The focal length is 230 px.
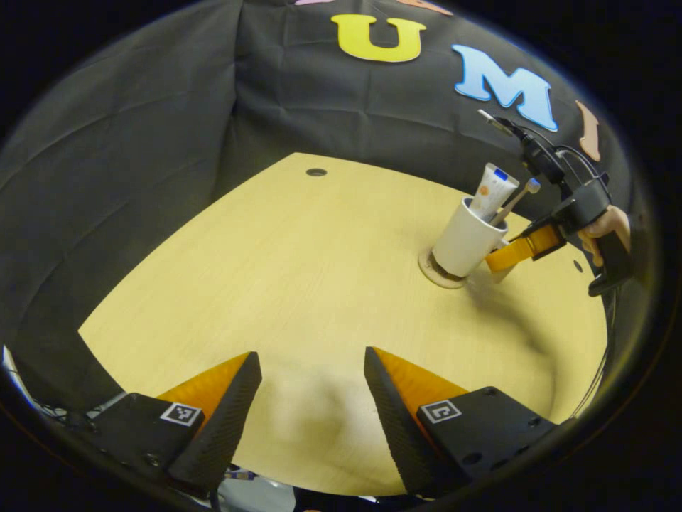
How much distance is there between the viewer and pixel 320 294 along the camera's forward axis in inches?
12.53

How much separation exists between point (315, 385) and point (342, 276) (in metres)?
0.185

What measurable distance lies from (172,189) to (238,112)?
494mm

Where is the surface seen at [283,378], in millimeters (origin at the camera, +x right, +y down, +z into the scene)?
(-62, 162, 219)

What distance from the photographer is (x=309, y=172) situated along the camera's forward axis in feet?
1.994

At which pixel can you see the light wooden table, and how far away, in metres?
(283, 284), 0.321 metres

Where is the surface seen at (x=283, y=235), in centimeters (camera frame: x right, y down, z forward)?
(-10.4, -4.4, 40.0)

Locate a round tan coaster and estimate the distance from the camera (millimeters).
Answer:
[434, 275], 363 millimeters

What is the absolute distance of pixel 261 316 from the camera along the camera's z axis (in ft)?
0.910

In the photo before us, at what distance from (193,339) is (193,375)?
5.7 cm

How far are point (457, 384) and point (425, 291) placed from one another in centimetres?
17.4

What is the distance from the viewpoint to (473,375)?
236 millimetres

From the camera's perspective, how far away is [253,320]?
271 millimetres

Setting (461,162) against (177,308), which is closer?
(177,308)

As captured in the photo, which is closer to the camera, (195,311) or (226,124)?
(195,311)

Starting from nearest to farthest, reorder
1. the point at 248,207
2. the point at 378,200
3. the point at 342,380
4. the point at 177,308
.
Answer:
the point at 342,380, the point at 177,308, the point at 248,207, the point at 378,200

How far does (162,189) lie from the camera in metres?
0.581

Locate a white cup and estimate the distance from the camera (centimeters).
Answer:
[461,245], 30.1 centimeters

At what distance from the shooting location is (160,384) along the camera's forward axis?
167 mm

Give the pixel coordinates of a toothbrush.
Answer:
[532,186]

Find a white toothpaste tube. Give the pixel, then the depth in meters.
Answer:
(491, 190), 0.234 meters

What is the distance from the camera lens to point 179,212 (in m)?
0.706
